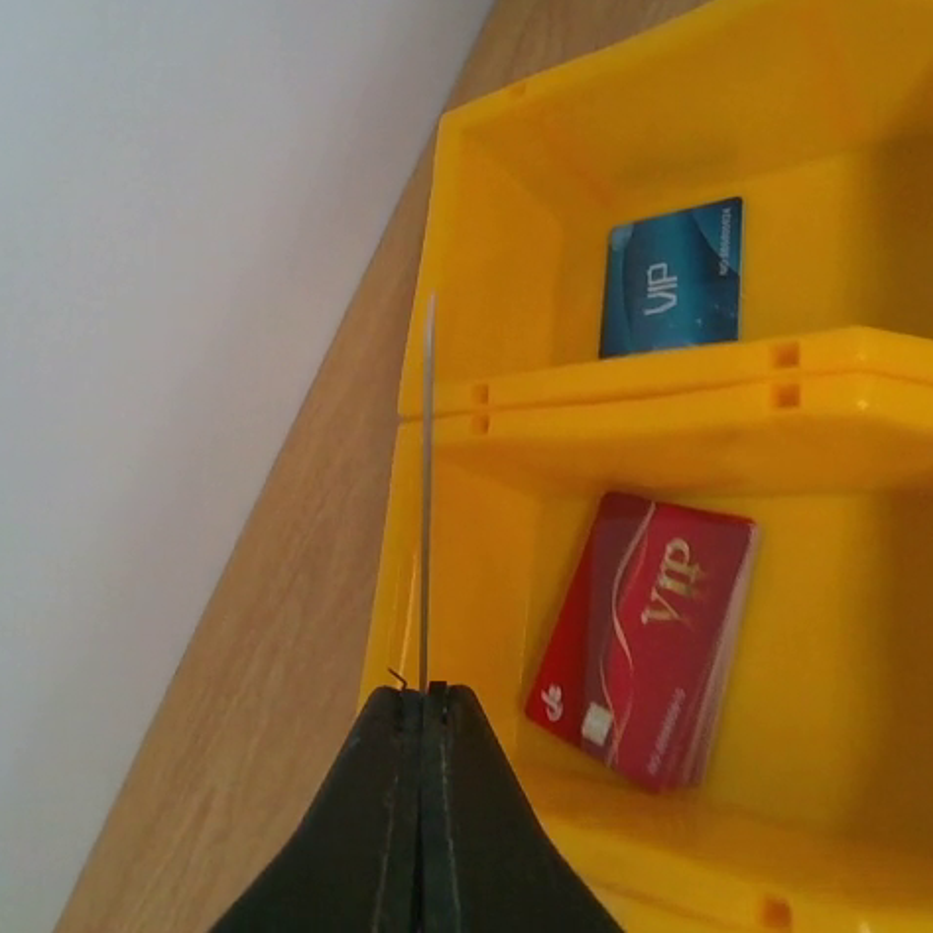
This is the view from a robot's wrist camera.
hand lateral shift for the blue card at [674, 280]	right 9.3cm
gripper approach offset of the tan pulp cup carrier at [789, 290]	tan pulp cup carrier not visible
